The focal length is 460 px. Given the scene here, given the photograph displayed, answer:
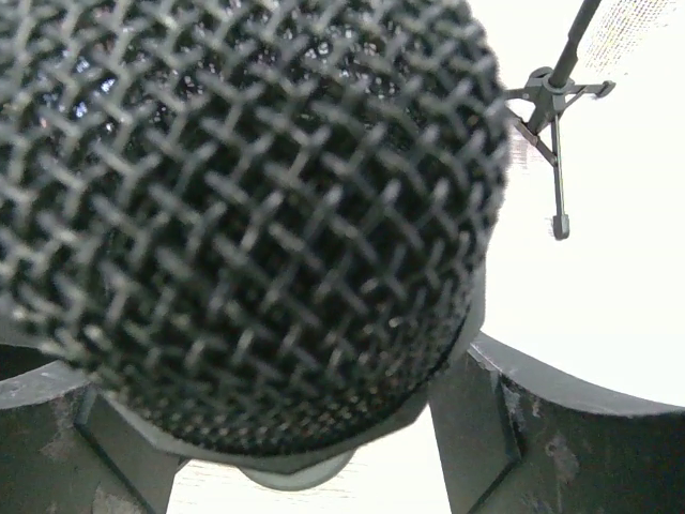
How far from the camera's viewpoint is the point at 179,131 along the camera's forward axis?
0.153ft

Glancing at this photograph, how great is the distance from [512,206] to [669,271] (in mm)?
135

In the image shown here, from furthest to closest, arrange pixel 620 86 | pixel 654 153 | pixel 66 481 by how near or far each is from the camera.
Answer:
pixel 620 86, pixel 654 153, pixel 66 481

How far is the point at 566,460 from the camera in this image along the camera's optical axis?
62 millimetres

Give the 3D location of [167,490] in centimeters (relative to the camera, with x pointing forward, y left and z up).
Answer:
(11.4, 4.4, -5.9)

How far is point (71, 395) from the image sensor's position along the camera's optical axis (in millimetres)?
72

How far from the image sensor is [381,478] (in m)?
0.328

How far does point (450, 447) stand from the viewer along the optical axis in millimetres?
114

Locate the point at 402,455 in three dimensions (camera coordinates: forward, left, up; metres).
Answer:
(0.334, -0.043, -0.143)

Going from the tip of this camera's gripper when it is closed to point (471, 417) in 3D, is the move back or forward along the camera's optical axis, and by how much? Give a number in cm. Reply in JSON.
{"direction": "back", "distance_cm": 5.0}

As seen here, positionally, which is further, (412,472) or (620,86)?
(620,86)

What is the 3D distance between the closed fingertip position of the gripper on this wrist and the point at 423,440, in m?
0.233

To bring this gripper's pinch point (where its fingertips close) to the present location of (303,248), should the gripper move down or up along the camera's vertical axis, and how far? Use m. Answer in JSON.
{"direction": "up", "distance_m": 0.018}

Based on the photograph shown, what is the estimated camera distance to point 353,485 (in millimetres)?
326

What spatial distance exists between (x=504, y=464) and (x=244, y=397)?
5.1 cm

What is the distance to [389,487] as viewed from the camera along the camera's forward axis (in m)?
0.325

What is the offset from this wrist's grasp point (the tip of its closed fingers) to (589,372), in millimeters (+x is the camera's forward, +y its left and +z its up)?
(211, -198, -70)

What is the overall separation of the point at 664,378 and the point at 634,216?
0.142 meters

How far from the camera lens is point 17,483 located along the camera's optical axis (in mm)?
58

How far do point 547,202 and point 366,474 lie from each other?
28.1 centimetres

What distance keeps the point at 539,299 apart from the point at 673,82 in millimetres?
293

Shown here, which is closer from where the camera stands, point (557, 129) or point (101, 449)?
point (101, 449)

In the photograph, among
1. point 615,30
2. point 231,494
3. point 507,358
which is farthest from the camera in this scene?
point 231,494

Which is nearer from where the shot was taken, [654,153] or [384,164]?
[384,164]

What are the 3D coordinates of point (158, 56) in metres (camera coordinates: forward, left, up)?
(0.047, 0.019, 0.021)

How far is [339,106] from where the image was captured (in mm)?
49

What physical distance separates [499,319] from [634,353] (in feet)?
0.336
